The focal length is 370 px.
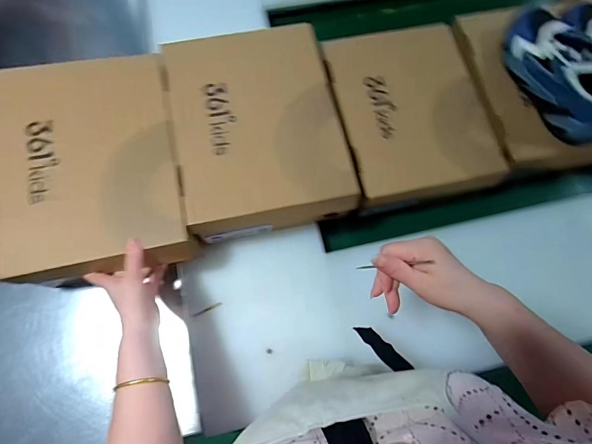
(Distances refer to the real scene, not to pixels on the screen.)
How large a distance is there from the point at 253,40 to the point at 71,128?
0.31 m

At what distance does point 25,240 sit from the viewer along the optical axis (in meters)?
0.49

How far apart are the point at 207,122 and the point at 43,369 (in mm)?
446

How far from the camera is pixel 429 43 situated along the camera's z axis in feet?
2.19

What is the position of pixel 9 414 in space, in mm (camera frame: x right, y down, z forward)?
(-421, 282, 537)

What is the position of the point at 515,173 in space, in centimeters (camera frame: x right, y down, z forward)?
(44.4, -9.9, 74.2)

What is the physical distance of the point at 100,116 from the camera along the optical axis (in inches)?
21.27

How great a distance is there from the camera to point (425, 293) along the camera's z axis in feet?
1.23

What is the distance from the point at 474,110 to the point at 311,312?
1.467 feet

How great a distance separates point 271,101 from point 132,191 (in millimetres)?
245

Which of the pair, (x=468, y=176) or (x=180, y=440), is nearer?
(x=180, y=440)

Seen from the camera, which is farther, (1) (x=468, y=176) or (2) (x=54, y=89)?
(1) (x=468, y=176)

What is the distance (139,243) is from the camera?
1.611 feet

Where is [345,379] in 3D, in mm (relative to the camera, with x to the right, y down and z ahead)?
(45, 143, 333)

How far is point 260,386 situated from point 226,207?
11.01 inches

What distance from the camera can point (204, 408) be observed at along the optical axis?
558 millimetres

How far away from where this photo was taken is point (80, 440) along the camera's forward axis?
0.53 meters

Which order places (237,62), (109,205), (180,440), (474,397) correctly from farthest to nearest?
(237,62) > (109,205) > (180,440) > (474,397)

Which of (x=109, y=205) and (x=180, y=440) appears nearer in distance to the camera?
(x=180, y=440)

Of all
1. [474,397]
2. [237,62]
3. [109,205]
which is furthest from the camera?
[237,62]

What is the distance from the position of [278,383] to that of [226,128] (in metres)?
0.40

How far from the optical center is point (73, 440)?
20.91 inches

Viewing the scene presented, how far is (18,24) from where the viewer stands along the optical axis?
93.7 centimetres
